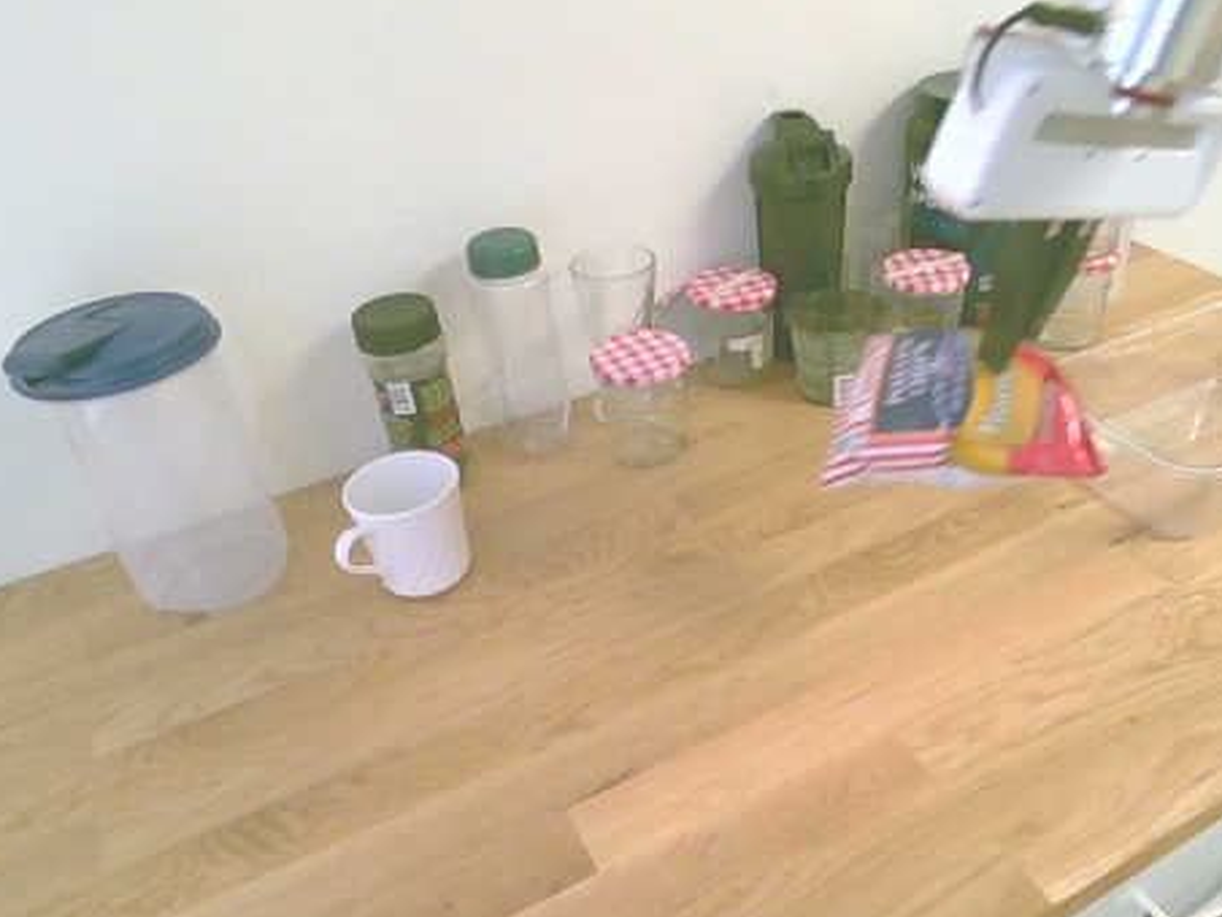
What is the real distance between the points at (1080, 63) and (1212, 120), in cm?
12.8
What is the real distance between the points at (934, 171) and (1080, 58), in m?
0.085
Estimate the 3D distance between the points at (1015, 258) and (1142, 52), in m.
0.123
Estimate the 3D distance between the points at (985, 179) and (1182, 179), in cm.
16.5
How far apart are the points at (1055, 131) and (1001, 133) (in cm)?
4.1
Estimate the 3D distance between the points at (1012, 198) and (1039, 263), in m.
0.067
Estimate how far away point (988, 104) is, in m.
0.493
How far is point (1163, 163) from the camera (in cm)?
57.7
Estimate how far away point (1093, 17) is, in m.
0.499
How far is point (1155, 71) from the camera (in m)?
0.499
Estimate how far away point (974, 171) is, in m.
0.501
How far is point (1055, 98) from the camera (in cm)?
49.8
